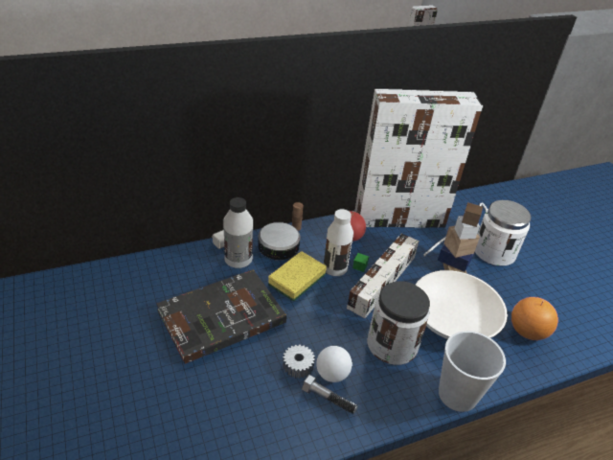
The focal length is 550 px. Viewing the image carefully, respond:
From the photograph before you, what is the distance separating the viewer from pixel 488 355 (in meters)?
0.86

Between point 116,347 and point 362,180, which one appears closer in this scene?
point 116,347

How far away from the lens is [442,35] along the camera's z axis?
4.586 feet

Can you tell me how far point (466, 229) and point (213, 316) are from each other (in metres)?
0.49

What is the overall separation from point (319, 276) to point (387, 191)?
23.9cm

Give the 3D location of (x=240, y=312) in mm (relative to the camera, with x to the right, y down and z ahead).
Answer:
(-115, 146, 966)

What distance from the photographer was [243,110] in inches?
51.93

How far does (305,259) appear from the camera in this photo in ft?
3.53

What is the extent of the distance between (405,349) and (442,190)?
1.310ft

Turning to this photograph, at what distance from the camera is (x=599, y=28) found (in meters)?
1.62

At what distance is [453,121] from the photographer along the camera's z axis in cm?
105.0

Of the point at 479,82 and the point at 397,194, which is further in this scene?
the point at 479,82

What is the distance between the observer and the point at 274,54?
125.7cm

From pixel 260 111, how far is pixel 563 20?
89.0 centimetres

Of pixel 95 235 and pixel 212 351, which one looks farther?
pixel 95 235

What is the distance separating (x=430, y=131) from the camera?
1.06m

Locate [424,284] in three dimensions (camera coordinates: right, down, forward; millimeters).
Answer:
(224, 102, 1041)
